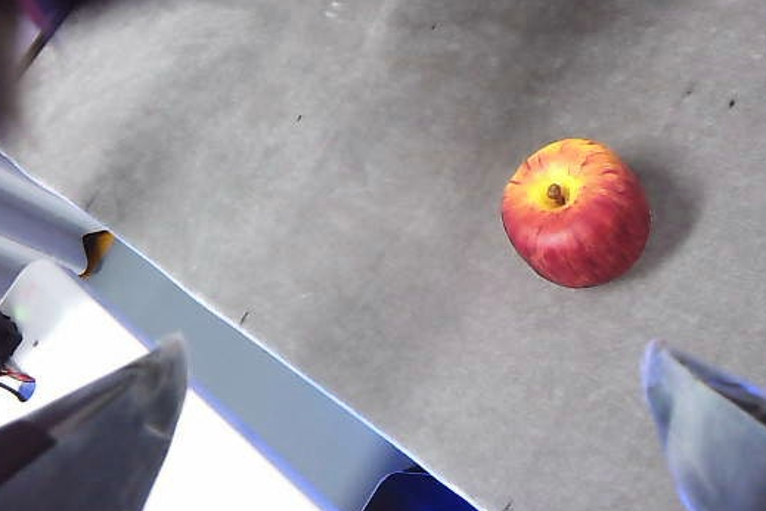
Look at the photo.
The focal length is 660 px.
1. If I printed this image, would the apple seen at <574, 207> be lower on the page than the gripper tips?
no
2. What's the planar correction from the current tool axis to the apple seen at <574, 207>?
73 mm to the right, 31 mm down
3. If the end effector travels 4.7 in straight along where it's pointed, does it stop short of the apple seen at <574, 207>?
yes
